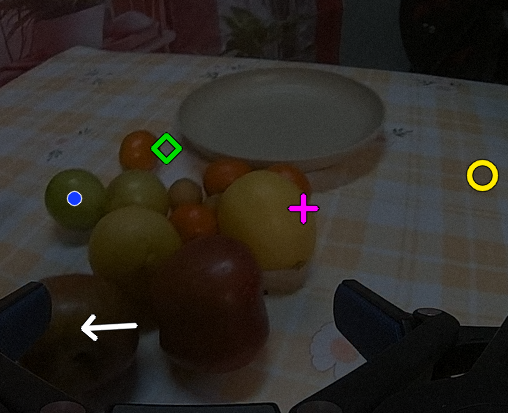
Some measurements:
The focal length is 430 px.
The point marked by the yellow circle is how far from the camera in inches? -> roughly 13.3 inches
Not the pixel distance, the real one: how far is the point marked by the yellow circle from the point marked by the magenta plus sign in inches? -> roughly 7.5 inches
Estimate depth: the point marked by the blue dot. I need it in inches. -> roughly 11.3 inches
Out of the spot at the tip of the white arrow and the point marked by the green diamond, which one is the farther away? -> the point marked by the green diamond
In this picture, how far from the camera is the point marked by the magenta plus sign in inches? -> roughly 10.0 inches
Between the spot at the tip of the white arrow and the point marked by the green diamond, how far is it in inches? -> roughly 9.6 inches
